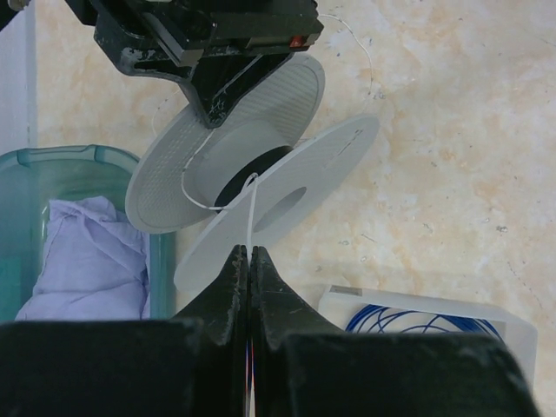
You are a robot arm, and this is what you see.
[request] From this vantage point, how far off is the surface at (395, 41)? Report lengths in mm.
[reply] 389 mm.
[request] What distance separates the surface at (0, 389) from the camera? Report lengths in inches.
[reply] About 1.2 in.
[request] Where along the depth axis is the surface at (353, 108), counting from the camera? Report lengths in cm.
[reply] The camera is 39.6 cm from the surface at (353, 108).
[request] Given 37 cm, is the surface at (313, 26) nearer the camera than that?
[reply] yep
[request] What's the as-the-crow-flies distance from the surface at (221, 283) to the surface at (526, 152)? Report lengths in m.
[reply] Approximately 0.364 m.
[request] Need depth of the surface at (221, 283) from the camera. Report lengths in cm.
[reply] Estimated at 10.5 cm.
